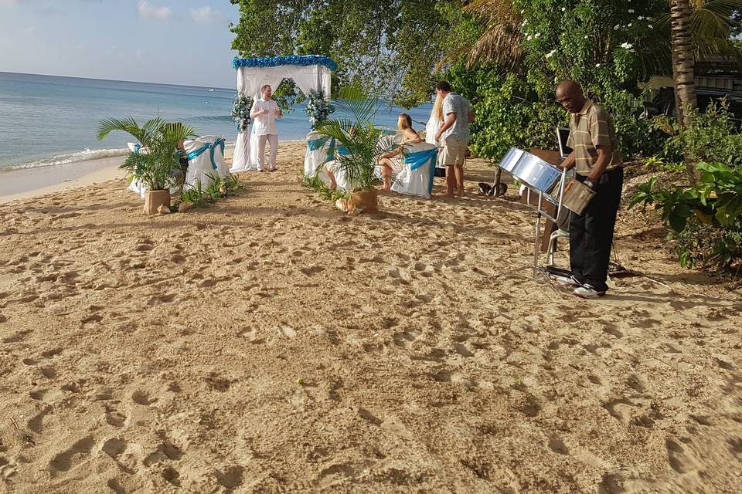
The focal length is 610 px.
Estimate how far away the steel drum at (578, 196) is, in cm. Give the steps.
Edge pixels: (584, 182), (570, 211)
True span: about 22.2 cm
Span in pixels = sqrt((584 - 570)^2 + (211 - 182)^2) = 32 px
Distance = focal length * true span / span in pixels = 610 * 22.2 / 32 = 423.2 cm
